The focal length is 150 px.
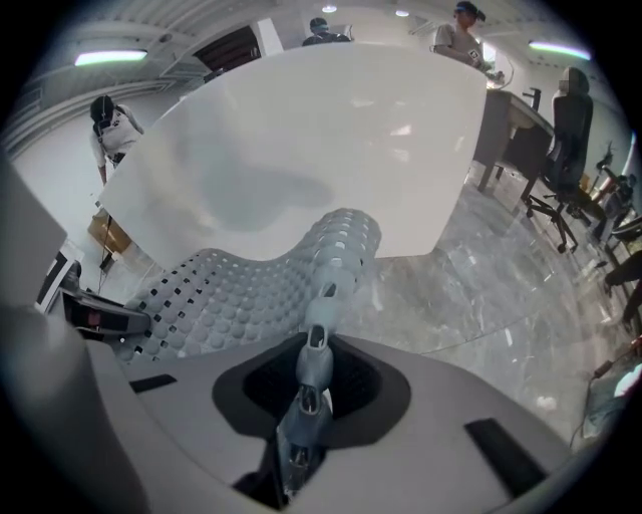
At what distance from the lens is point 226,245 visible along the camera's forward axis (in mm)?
490

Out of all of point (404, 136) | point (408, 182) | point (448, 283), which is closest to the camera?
point (404, 136)

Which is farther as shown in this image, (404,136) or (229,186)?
(229,186)

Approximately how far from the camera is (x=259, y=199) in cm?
35.2

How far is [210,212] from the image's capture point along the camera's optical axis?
1.238 ft

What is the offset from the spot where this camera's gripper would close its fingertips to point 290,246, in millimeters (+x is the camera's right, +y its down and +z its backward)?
(-81, -98, -377)

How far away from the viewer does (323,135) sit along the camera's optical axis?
0.237 m

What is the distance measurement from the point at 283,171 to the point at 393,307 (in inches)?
17.47

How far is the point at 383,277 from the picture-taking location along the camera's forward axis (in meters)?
0.451

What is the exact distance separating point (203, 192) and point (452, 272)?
0.805 metres

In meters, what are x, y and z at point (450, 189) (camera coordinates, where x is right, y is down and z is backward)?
(0.343, -0.184, -0.297)

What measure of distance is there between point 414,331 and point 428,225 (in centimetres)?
31.1

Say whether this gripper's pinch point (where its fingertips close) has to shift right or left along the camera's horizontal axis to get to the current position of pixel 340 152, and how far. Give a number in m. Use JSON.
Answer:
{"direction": "right", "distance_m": 0.052}

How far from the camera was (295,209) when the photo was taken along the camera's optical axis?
37.6cm

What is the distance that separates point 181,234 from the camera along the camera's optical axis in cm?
44.6

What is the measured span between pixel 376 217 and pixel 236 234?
42.4cm

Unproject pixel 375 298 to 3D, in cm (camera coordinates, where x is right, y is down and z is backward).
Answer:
(16.8, 11.0, -41.9)

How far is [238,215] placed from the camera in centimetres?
39.0

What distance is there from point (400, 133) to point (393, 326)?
0.447 meters

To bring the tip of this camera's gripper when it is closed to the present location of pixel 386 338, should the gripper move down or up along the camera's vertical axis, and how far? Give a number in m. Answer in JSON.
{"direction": "down", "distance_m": 0.150}

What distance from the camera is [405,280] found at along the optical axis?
432mm

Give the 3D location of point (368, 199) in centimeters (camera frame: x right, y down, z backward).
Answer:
(12.3, -14.9, -34.5)

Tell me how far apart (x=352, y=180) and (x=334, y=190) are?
4.7 centimetres

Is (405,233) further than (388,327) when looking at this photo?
Yes

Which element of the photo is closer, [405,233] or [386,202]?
[386,202]

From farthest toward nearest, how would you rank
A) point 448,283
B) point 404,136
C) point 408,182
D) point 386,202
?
1. point 448,283
2. point 386,202
3. point 408,182
4. point 404,136

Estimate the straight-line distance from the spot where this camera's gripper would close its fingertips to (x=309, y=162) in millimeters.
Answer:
309
